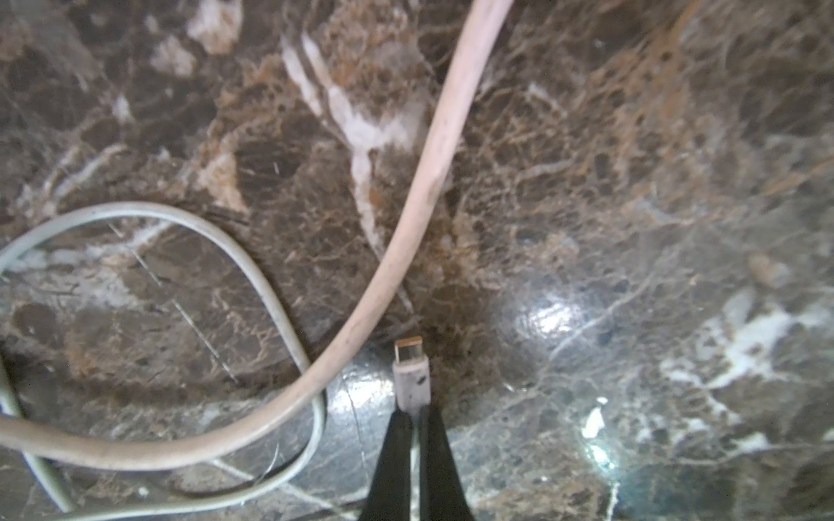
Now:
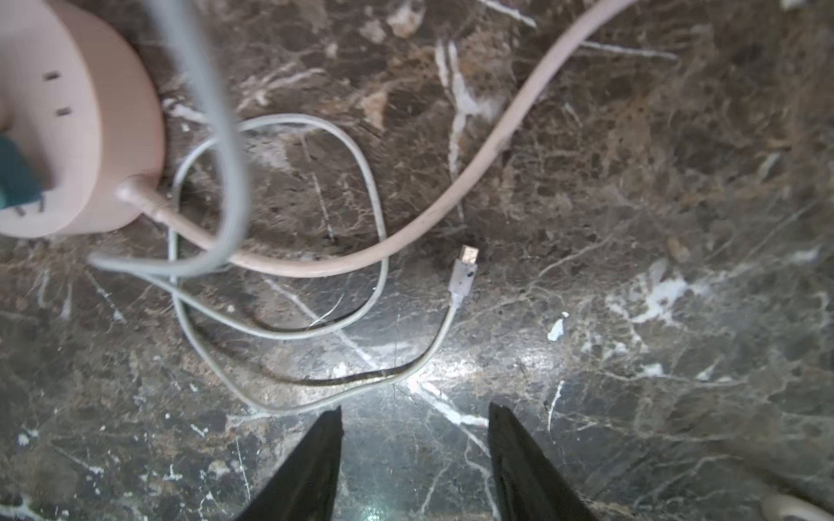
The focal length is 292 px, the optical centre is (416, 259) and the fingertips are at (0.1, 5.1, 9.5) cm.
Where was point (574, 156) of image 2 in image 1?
[564, 168]
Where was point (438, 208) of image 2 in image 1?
[364, 315]
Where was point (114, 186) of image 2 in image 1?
out of view
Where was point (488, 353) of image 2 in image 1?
[502, 472]
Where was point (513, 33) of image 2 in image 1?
out of view
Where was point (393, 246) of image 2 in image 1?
[316, 384]
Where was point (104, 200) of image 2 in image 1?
out of view
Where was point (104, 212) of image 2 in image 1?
out of view
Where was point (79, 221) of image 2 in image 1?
out of view
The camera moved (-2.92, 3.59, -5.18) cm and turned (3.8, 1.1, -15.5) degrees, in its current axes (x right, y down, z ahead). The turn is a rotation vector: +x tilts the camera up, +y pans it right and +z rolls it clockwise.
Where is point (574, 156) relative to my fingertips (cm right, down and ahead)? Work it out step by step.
Match in image 1: (564, 168)
Lens distortion: small
With the camera's turn undone = (564, 168) rotated by (-3.8, -1.1, 15.5) degrees = (571, 230)
Parallax in y = 230 - 156 = 74 px
Pixels from centre = 230 - 259 = -29 px
Depth = (focal length × move down - pixels from centre × move ahead) / parallax = (292 × 3.59 - (-29) × (-5.18)) / 74 = (1048.28 - 150.22) / 74 = 898.06 / 74 = 12.1 cm
Right of the camera ≈ 6.5 cm
Down from the camera ≈ -4.0 cm
From the fingertips = (right, down, depth) - fingertips = (6.5, -4.0, 12.1) - (0.1, 5.1, 9.5) = (6.4, -9.1, 2.6) cm
Between the fingers? no
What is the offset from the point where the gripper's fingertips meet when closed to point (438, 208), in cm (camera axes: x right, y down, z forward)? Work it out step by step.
Match in image 1: (364, 315)
Lens distortion: small
With the camera's turn undone = (364, 315) rotated by (-3.8, -1.1, 15.5) degrees = (342, 318)
Parallax in y = 318 - 208 = 110 px
Pixels from centre = 318 - 259 = 59 px
Depth = (focal length × move down - pixels from centre × move ahead) / parallax = (292 × 3.59 - 59 × (-5.18)) / 110 = (1048.28 - (-305.62)) / 110 = 1353.9 / 110 = 12.3 cm
Right of the camera ≈ 1.0 cm
Down from the camera ≈ -2.0 cm
From the fingertips = (right, down, depth) - fingertips = (1.0, -2.0, 12.3) - (0.1, 5.1, 9.5) = (0.9, -7.1, 2.8) cm
Between the fingers? no
